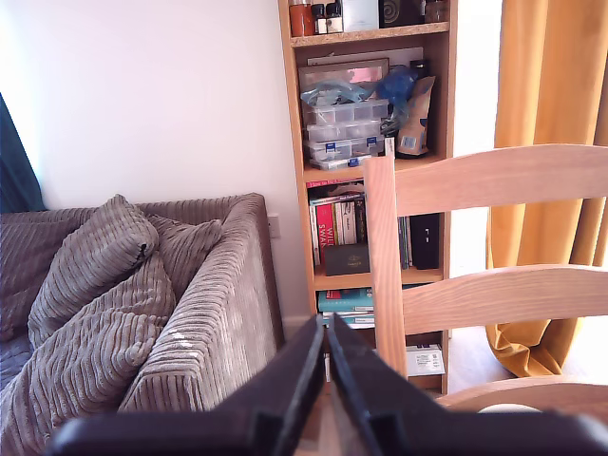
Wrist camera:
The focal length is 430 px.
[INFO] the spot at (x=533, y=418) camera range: 0.055 metres
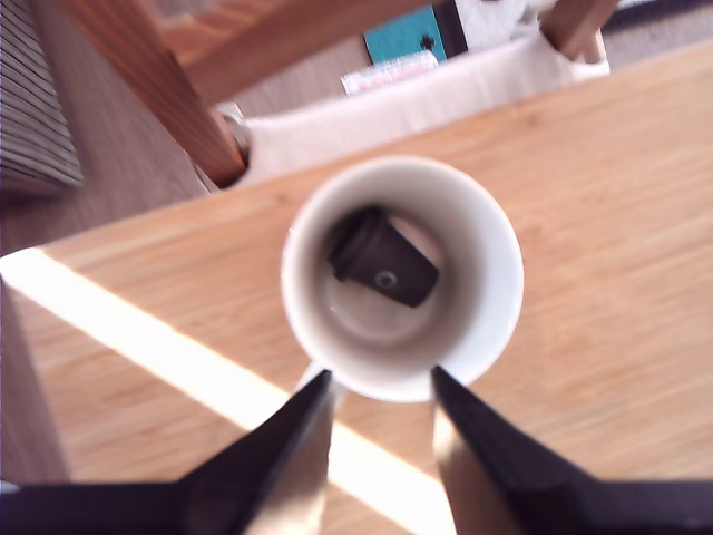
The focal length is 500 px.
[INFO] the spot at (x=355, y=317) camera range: 0.261 metres
